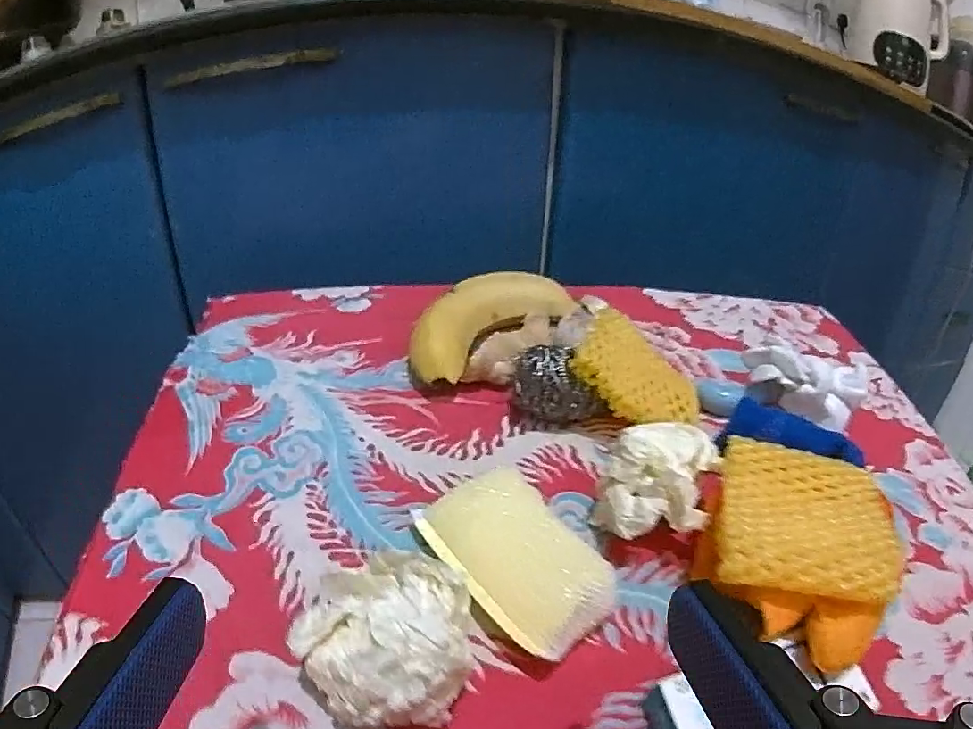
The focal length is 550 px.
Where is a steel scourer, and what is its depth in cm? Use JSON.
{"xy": [546, 379], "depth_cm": 28.2}
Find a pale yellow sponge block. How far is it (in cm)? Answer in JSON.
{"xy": [520, 559], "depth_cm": 21.1}
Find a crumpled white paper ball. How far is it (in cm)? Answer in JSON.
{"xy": [386, 651], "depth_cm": 15.3}
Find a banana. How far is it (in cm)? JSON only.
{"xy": [479, 322], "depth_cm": 35.9}
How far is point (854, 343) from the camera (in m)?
0.394
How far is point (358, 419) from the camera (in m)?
0.310
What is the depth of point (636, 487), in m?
0.217
